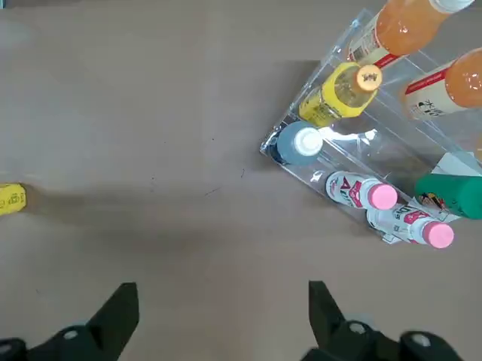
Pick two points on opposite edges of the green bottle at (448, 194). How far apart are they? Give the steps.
Actual span ≈ 6.2 cm
Endpoints: (447, 211), (450, 174)
Span in the image = sqrt((450 - 447)^2 + (211 - 174)^2) = 37 px
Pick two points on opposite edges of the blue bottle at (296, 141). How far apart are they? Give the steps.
Actual span ≈ 6.5 cm
Endpoints: (296, 122), (296, 165)
Span in the image = 165 - 122 = 43 px
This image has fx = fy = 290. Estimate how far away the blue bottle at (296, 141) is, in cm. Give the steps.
Depth = focal length * actual span / span in the image = 290 * 6.5 / 43 = 43.8 cm
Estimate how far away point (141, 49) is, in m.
0.606
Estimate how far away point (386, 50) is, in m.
0.333
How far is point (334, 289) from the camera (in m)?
0.655
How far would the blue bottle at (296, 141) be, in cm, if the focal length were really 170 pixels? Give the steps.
Depth = focal length * actual span / span in the image = 170 * 6.5 / 43 = 25.7 cm
